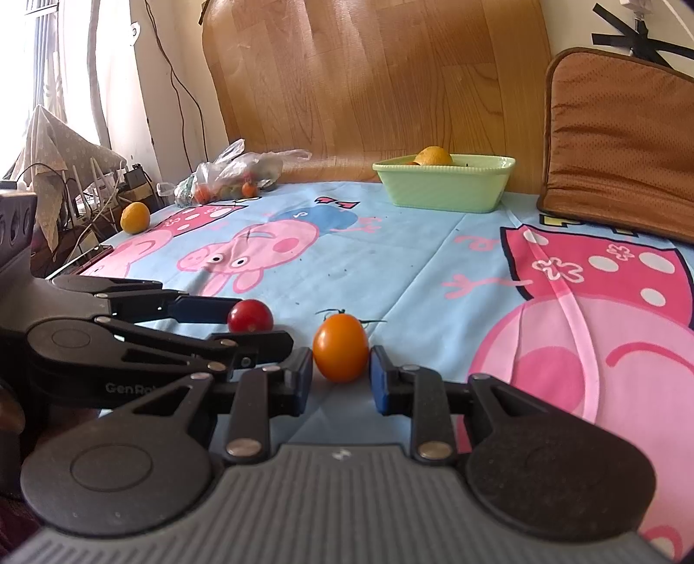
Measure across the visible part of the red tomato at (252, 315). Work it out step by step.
True size ≈ 2.8 cm
Edges: (227, 317), (271, 314)
Apparent size = √((271 − 227)² + (317 − 314)²) = 44 px
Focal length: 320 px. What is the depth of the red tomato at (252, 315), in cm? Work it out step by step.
Depth = focal length × true size ÷ apparent size = 320 × 2.8 ÷ 44 = 20.4 cm
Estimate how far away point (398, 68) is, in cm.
44.0
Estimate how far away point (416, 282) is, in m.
0.225
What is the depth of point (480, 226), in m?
0.294
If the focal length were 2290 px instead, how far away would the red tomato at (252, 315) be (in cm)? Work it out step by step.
Depth = focal length × true size ÷ apparent size = 2290 × 2.8 ÷ 44 = 145.7 cm
